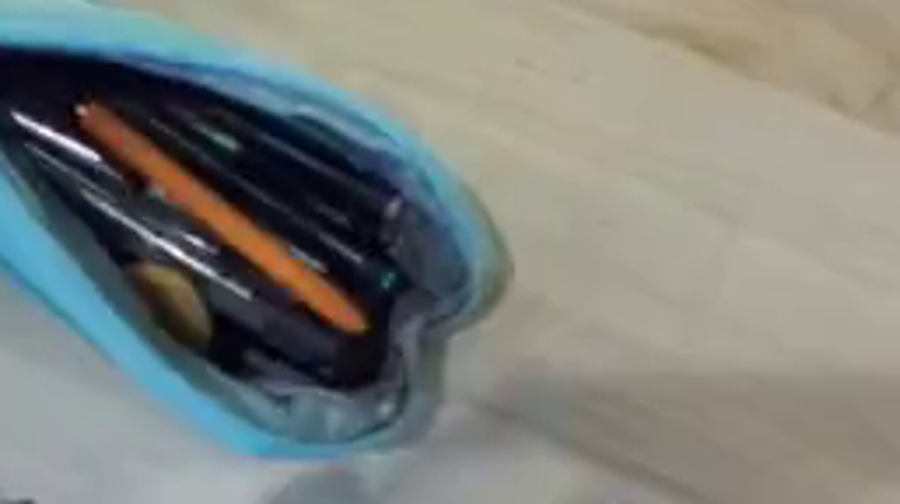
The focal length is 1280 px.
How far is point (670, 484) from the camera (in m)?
0.423
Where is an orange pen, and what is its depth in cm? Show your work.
Position in the image: (194, 197)
Opposite edges: (78, 107), (365, 330)
Apparent size = sqrt((365 - 78)^2 + (330 - 107)^2) = 363 px
True size ≈ 11.5 cm
Depth = focal length * true size / apparent size = 1280 * 11.5 / 363 = 40.6 cm
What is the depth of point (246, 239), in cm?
40.2
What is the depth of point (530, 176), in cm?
42.7
